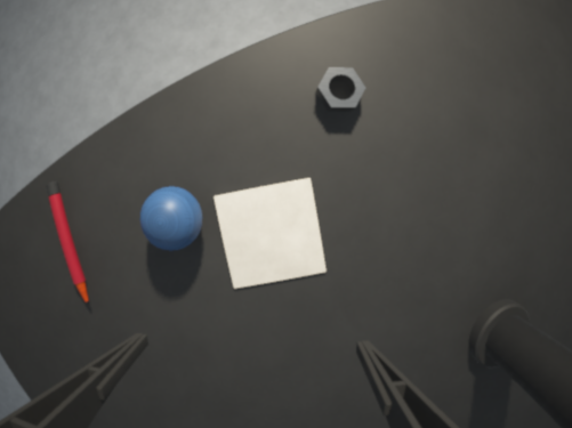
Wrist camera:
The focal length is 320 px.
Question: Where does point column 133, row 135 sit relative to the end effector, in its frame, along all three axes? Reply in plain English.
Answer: Move the gripper 13.9 cm to the left, 10.6 cm up and 20.6 cm forward.

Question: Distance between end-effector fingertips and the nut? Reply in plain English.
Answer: 25.9 cm away.

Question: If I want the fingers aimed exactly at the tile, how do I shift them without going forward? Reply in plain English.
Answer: 0.0 cm to the right and 0.6 cm up, roughly.

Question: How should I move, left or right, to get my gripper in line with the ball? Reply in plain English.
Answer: It's left for the ball.

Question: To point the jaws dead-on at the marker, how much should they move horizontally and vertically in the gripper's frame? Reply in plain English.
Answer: You'd go 22.1 cm to the left and 0.2 cm up.

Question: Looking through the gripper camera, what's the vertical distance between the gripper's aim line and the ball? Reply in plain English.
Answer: A correction of 2.6 cm up.

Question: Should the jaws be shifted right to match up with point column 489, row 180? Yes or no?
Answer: Yes

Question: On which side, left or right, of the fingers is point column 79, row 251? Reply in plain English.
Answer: Easy: left.

